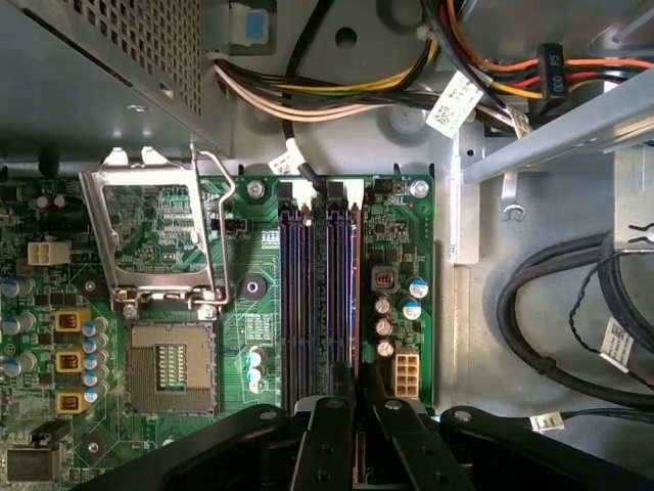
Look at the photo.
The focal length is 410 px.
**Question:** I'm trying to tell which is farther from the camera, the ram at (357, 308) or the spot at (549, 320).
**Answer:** spot at (549, 320)

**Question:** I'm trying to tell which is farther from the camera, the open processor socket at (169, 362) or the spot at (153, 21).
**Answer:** open processor socket at (169, 362)

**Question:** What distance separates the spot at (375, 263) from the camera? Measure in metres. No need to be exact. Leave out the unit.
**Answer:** 0.18

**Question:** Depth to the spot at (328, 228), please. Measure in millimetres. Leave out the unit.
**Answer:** 168

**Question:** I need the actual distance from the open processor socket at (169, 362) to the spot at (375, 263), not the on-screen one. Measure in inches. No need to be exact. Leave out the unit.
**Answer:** 4

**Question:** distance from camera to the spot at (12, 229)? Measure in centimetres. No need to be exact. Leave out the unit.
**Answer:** 18

